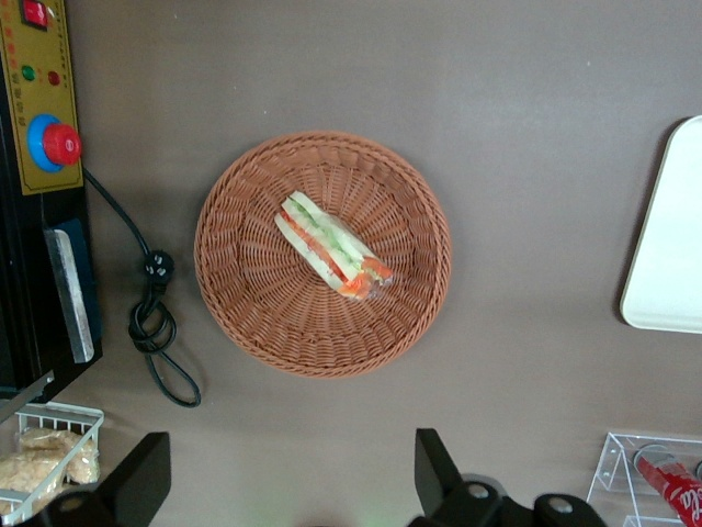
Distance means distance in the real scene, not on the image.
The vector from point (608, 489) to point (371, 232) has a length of 53cm.
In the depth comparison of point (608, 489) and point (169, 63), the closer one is point (169, 63).
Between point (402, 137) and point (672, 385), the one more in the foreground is point (402, 137).
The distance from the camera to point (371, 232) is 52cm.
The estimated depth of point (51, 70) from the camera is 44cm.
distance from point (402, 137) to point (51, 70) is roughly 38cm
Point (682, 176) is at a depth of 51cm.
